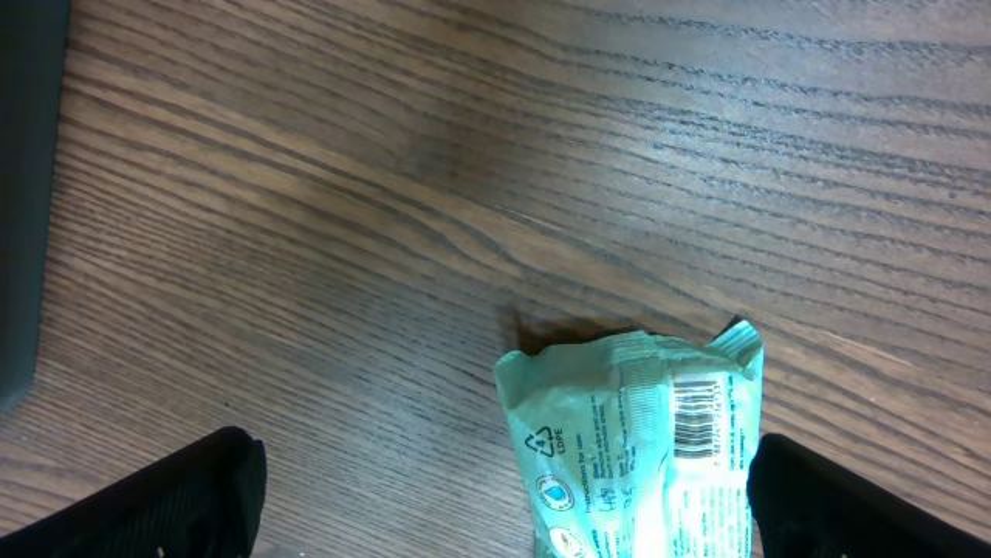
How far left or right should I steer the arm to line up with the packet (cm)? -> 4.1 cm right
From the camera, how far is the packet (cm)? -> 15.3 cm
